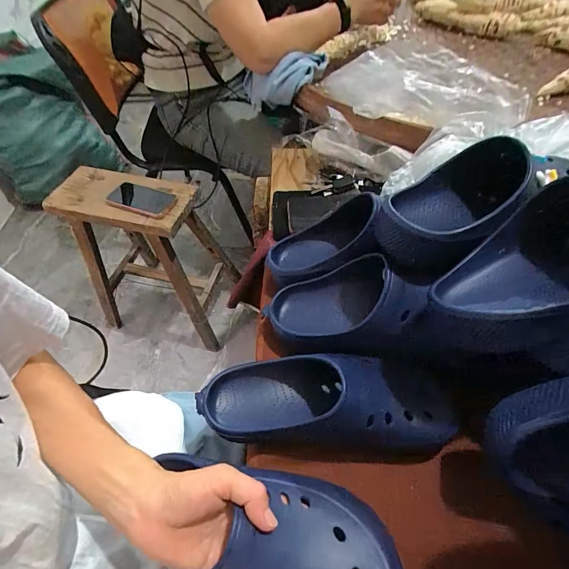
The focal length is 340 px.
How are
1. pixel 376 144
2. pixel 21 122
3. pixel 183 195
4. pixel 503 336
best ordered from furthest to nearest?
pixel 21 122
pixel 183 195
pixel 376 144
pixel 503 336

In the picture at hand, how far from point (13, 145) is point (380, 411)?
6.033ft

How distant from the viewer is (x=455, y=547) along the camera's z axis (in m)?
0.327

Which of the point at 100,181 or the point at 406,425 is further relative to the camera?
the point at 100,181

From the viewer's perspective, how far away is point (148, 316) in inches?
50.03

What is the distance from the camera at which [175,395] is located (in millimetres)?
547

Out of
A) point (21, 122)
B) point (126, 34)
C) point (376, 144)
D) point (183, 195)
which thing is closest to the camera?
point (376, 144)

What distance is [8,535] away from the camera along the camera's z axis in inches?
9.52

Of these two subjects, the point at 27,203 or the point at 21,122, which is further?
the point at 27,203

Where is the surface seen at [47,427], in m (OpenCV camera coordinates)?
(-0.213, 0.128, 0.308)

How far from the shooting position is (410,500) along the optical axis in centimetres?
34.9

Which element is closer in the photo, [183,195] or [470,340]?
[470,340]

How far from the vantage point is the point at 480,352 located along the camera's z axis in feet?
1.130

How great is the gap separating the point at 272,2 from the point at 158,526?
4.685ft

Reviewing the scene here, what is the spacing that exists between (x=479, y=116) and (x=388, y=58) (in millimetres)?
201

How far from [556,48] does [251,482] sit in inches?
43.81

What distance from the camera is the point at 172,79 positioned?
95.3cm

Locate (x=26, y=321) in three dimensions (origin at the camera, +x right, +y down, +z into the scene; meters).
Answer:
(-0.224, 0.032, 0.298)

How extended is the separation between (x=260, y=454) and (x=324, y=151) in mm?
505

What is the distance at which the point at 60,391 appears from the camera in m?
0.329

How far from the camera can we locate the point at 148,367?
113.7 cm

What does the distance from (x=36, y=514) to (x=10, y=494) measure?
0.095 ft

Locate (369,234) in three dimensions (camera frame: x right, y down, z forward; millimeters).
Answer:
(96, -56, 389)
